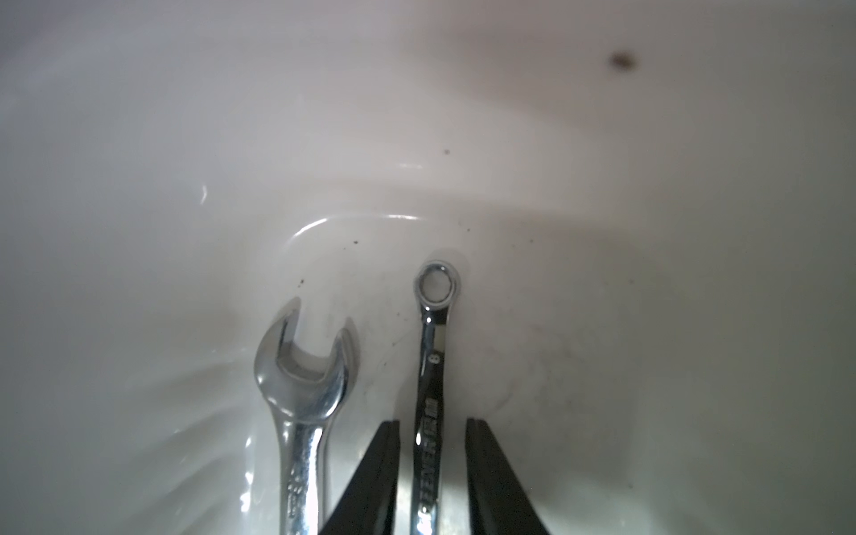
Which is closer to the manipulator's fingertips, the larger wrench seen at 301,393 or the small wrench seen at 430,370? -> the small wrench
